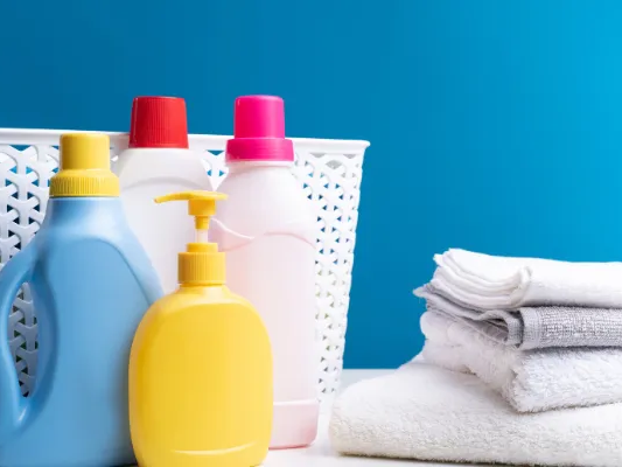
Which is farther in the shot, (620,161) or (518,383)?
(620,161)

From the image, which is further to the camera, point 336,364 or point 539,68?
point 539,68

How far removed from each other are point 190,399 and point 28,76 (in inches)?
27.0

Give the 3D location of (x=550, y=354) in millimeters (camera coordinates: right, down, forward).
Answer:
(189, 96, 714)

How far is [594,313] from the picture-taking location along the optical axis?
2.37 ft

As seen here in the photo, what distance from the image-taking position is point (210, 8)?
1224 millimetres

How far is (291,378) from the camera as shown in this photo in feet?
2.52

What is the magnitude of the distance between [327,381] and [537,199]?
0.48m

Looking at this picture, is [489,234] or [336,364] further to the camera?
[489,234]

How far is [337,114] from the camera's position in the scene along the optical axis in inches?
49.3

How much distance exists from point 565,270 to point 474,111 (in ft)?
1.85

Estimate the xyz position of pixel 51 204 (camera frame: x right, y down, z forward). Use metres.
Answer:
(-0.20, -0.02, 0.69)

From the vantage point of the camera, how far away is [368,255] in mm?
1266

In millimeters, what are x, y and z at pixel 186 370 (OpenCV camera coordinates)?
(-90, 99, 655)

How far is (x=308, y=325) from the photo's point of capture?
0.78 m

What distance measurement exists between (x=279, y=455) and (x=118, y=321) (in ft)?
0.59

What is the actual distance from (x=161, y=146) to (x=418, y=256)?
1.92 feet

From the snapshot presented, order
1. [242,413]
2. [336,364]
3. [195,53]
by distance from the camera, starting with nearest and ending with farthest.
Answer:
[242,413] < [336,364] < [195,53]

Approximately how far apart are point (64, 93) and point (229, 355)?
2.15 ft

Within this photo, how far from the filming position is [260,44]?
1232mm

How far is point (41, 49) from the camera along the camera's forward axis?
3.91 feet

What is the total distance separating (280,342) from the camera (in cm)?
77

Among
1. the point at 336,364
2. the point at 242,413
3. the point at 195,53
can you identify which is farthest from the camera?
the point at 195,53
